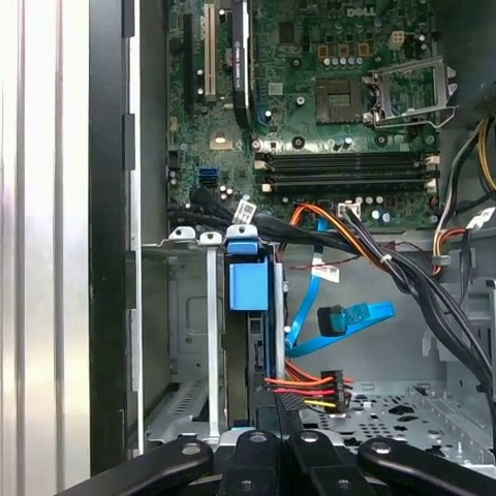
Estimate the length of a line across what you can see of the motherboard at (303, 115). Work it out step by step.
Actual span ≈ 24.4 cm
Edge pixels: (169, 115), (445, 115)
Span in the image = 445 - 169 = 276 px
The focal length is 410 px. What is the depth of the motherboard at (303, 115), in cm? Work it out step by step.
Depth = focal length · actual span / span in the image = 410 · 24.4 / 276 = 36.2 cm
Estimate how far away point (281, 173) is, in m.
0.366
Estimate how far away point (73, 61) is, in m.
0.409
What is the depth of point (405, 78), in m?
0.370
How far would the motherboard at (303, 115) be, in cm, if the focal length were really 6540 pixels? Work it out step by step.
Depth = focal length · actual span / span in the image = 6540 · 24.4 / 276 = 578.2 cm
